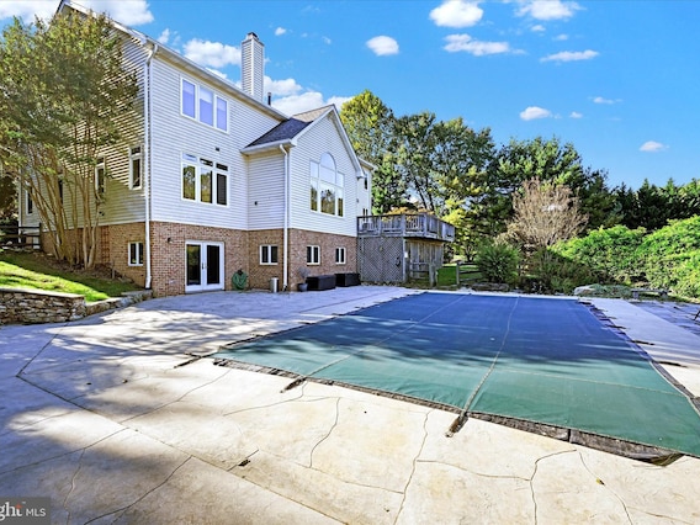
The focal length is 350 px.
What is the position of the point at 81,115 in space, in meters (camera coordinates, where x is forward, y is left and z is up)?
(10.48, 7.86, 4.33)

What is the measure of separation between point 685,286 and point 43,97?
71.1 feet

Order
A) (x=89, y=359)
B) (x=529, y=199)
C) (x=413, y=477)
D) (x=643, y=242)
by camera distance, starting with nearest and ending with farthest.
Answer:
1. (x=413, y=477)
2. (x=89, y=359)
3. (x=643, y=242)
4. (x=529, y=199)

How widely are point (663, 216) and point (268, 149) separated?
27610mm

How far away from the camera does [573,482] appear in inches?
84.9

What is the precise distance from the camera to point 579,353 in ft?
16.5

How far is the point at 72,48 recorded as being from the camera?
9.96m

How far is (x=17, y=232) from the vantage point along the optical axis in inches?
649

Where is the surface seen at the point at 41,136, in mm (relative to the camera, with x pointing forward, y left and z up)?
(10037, 8644, 3545)

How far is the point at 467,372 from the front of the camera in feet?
13.6

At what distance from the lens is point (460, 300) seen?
438 inches

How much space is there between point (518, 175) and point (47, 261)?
29062mm

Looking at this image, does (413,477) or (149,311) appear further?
(149,311)

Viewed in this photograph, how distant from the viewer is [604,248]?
14593 mm

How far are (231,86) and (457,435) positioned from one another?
46.6 feet

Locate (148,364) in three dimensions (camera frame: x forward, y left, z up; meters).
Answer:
(4.65, 2.64, -1.33)

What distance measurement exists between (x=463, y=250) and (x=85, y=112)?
29197 millimetres

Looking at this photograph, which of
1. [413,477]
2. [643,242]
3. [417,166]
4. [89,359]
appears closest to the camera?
[413,477]

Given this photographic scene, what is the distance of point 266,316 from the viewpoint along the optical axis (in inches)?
324

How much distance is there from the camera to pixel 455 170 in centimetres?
3028

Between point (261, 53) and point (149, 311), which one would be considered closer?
point (149, 311)

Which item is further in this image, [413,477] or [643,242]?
[643,242]

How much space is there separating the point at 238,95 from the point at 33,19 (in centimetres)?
590
